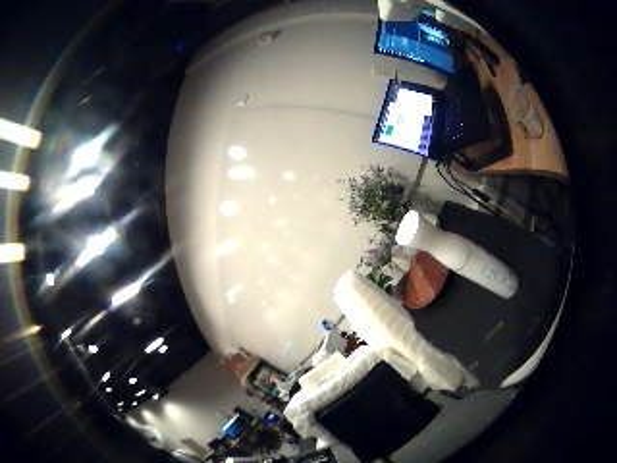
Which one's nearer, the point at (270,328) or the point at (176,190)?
point at (270,328)

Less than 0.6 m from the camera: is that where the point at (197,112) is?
no

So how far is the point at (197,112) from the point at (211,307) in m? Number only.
2.82

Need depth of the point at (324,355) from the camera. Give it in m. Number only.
0.64

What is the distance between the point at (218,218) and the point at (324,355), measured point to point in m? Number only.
1.32

